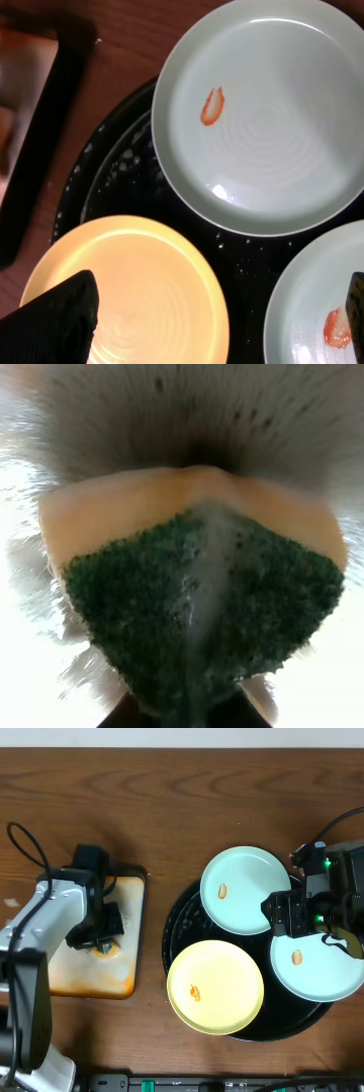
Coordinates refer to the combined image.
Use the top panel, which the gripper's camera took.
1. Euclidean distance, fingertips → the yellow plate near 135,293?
21.8 centimeters.
